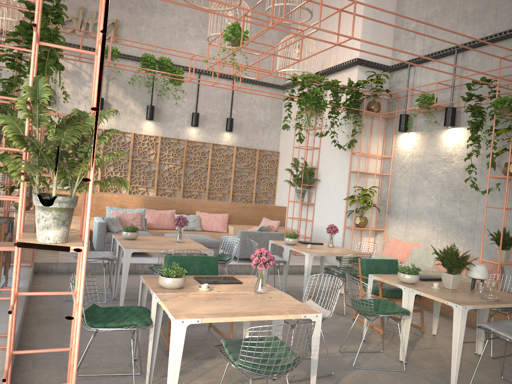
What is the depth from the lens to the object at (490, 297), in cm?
463.1
